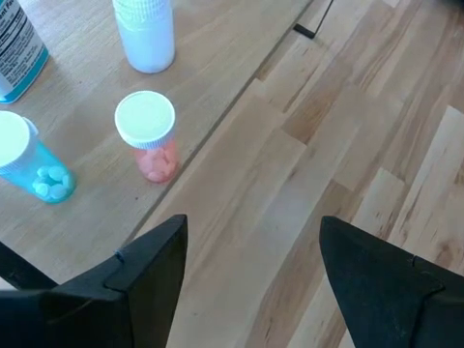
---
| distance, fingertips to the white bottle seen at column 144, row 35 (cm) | 14.3 |
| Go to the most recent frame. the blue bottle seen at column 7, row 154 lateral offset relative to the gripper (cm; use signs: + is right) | -10.2 |
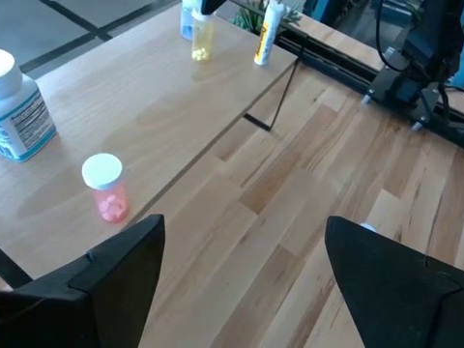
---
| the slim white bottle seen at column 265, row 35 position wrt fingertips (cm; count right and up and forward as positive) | [3.9, 8.7, 31.6] |
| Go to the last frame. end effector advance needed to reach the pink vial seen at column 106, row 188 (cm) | 10.0 |
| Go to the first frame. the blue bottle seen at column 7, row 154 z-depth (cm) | 12.6 |
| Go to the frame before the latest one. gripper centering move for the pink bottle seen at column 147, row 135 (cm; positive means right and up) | [-4.7, 2.5] |
